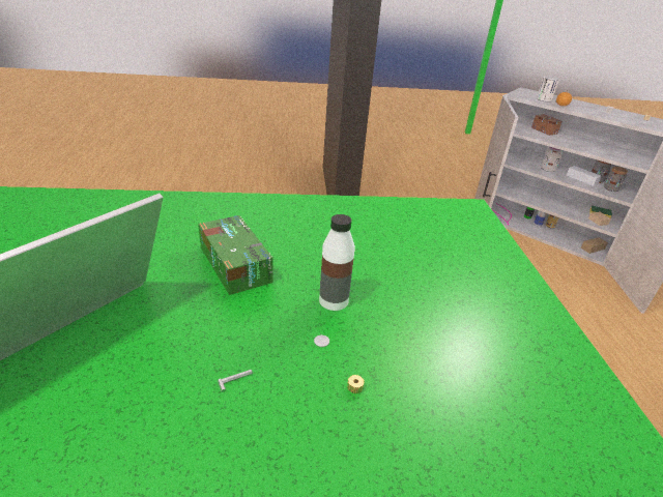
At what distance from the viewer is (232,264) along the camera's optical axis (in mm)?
718

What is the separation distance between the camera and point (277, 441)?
52.8 centimetres

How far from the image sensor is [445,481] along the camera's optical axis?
502 mm

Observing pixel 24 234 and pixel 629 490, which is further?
pixel 24 234

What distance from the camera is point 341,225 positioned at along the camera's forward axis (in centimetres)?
64.7

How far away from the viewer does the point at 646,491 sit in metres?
0.509

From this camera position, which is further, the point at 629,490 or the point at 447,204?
the point at 447,204

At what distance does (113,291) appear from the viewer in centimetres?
68.7

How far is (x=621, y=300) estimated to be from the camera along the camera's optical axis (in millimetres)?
2099

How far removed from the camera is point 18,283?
51.0cm

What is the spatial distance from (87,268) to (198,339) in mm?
174

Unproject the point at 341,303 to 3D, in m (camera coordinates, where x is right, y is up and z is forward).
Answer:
(0.016, -0.088, 0.720)

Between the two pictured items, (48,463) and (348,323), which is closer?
(48,463)

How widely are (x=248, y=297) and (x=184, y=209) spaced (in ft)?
1.053

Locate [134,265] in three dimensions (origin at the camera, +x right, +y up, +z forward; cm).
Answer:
(-29.3, -2.5, 67.6)

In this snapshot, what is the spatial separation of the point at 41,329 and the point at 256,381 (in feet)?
0.990

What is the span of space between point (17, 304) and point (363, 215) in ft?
2.102

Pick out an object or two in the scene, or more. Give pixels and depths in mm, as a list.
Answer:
- bottle (337, 264): 674 mm
- box (235, 254): 742 mm
